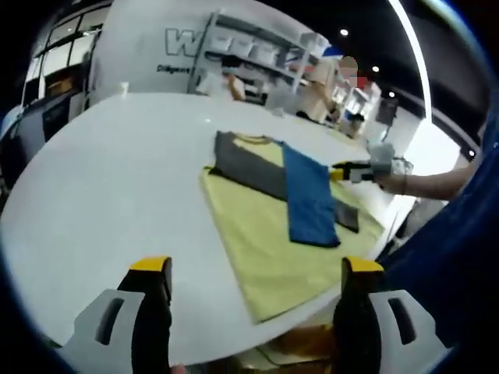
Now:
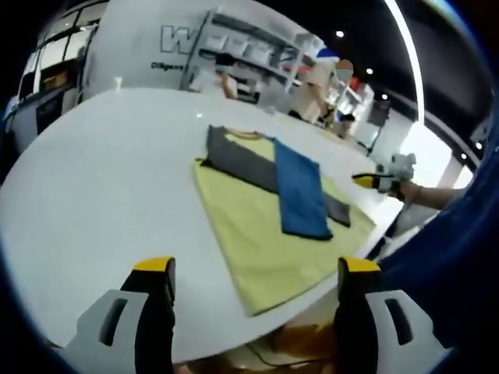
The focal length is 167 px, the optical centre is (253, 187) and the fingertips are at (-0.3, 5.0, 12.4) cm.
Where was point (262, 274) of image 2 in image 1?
[269, 283]
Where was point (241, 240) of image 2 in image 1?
[249, 250]
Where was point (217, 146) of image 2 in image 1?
[225, 152]
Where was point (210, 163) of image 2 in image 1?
[218, 171]
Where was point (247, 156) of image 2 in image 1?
[255, 162]
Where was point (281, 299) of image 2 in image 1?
[288, 306]
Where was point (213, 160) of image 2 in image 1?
[221, 167]
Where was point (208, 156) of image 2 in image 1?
[216, 163]
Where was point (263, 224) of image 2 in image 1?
[271, 233]
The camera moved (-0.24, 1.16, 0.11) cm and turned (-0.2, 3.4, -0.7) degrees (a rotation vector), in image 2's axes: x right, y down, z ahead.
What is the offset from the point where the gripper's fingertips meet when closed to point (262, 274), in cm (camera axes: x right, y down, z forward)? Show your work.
Same point in image 1: (269, 283)
Lens distortion: too large to triangulate
Estimated depth ≈ 15.8 cm
Right of the camera ≈ 0.9 cm
Down from the camera ≈ 9.2 cm
Offset = (right, down, depth) − fingertips = (0.9, 9.2, 15.8) − (-0.3, 5.0, 12.4) = (1.2, 4.2, 3.4) cm
Would the fingertips close on that exact spot? no
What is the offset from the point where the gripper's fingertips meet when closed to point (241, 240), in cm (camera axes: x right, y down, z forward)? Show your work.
Same point in image 1: (249, 250)
Lens distortion: small
Corrected for the turn = (249, 250) rotated by (0.2, -3.4, 0.7) degrees = (238, 249)
Disparity in y = 249 − 240 = 9 px, too small to triangulate
Estimated depth ≈ 18.6 cm
Right of the camera ≈ -1.4 cm
Down from the camera ≈ 6.1 cm
Offset = (right, down, depth) − fingertips = (-1.4, 6.1, 18.6) − (-0.3, 5.0, 12.4) = (-1.1, 1.1, 6.2) cm
Would the fingertips close on that exact spot? no
